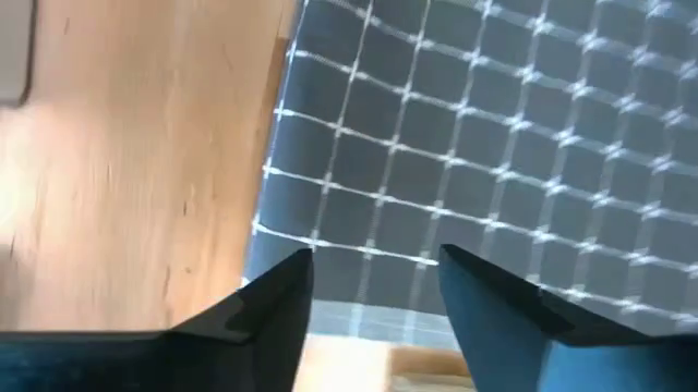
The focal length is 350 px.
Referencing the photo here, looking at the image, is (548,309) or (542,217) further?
(542,217)

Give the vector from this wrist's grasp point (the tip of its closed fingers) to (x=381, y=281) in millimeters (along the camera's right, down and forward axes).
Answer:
(7, 29, 96)

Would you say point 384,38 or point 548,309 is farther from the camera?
point 384,38

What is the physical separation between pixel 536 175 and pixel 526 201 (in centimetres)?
1.7

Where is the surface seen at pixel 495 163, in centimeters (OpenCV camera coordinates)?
(8.5, -2.1, 20.7)

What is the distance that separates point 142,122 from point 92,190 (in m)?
0.045

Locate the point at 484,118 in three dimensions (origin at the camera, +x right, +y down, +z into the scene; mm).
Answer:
(77, -47, 205)

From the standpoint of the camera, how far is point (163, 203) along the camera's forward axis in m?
0.192

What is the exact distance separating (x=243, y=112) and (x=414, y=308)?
0.489 feet

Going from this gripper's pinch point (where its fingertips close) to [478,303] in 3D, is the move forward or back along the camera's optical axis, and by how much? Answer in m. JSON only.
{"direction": "back", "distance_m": 0.026}

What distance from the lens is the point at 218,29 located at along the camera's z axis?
0.617 ft

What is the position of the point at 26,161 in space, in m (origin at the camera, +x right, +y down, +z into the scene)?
(-0.171, -0.020, 0.184)

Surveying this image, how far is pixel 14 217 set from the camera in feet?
0.608

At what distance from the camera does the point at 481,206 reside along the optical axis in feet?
0.684

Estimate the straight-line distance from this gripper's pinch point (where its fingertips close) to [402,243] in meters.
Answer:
0.098

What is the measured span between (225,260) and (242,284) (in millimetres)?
17

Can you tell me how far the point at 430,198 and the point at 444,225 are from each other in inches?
0.72

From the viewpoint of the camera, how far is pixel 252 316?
62mm

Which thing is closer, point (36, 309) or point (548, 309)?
point (548, 309)

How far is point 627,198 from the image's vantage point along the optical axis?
21.7 centimetres

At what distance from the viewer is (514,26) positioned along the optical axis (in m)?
0.202

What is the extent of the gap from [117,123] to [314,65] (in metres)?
0.110

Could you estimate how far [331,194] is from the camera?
20.0 centimetres

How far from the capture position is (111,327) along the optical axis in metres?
0.194

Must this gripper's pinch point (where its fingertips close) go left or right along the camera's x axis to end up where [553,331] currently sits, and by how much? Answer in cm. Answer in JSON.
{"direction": "right", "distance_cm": 2.4}
